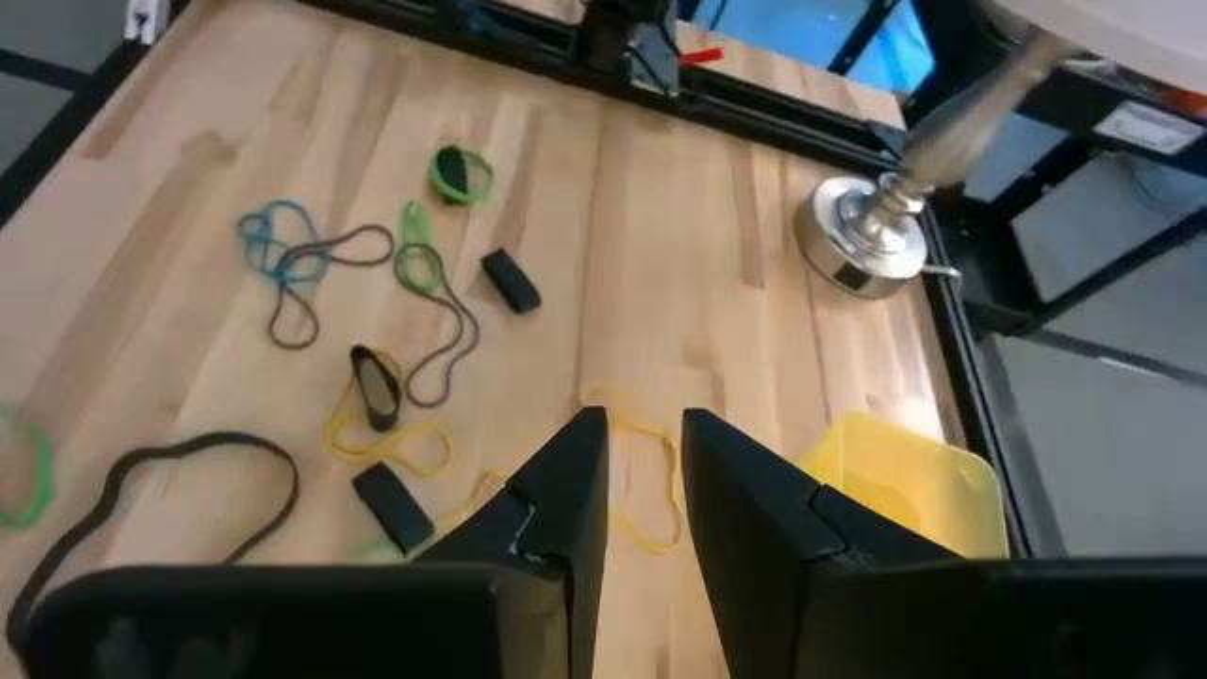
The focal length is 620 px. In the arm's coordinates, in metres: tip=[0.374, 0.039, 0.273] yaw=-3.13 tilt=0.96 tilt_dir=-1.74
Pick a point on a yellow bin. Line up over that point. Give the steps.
Yellow bin: at (911, 478)
Going straight down, the gripper lands at: (493, 644)
Offset right in the picture ~ 0.299 m
Offset up in the picture ~ 0.119 m
Picture right, in the arm's axes = (cos(yaw), sin(yaw)) = (cos(-3.13), sin(-3.13)) = (-1.000, -0.012)
Picture up, in the arm's axes = (-sin(yaw), cos(yaw)) = (0.012, -1.000)
Move = offset right * picture right + offset up * picture up = 0.299 * (-1.000, -0.012) + 0.119 * (0.012, -1.000) = (-0.298, -0.123) m
New position = tip + move = (0.374, 0.039) + (-0.298, -0.123) = (0.076, -0.084) m
Length of the move = sqrt((-0.298)**2 + (-0.123)**2) = 0.322 m
Lined up already (within 0.02 m)? 0.322 >= 0.02, so no
